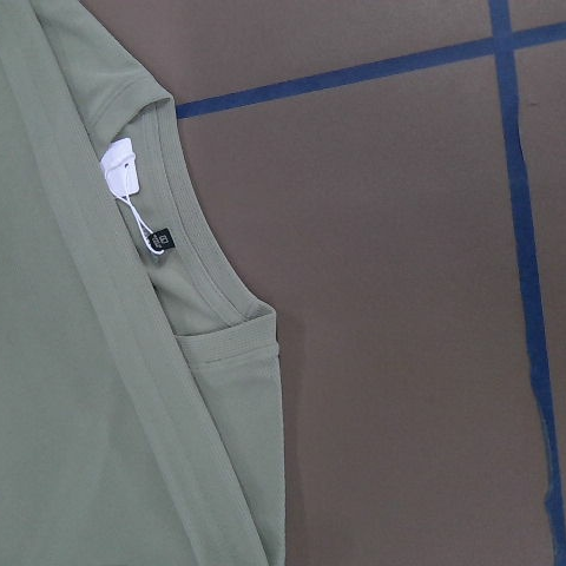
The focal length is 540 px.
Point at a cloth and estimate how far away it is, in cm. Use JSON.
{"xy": [76, 383], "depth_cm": 38.0}
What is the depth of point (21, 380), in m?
0.39
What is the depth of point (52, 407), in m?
0.39
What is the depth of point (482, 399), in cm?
30.6
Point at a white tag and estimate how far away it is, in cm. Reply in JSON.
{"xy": [118, 162], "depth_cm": 37.5}
